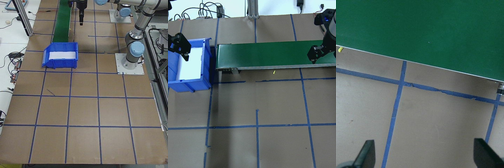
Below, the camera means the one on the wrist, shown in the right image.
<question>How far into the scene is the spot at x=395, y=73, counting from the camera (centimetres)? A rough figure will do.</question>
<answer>37 cm</answer>
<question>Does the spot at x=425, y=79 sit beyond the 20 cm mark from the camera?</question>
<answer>yep</answer>
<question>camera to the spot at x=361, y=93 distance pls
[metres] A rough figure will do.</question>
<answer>0.37 m</answer>
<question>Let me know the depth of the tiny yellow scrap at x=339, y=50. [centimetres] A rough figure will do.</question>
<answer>35 cm</answer>
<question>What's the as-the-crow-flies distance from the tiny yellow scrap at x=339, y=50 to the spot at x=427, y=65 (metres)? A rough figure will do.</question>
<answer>0.20 m</answer>
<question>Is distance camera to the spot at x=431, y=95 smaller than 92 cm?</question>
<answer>yep</answer>
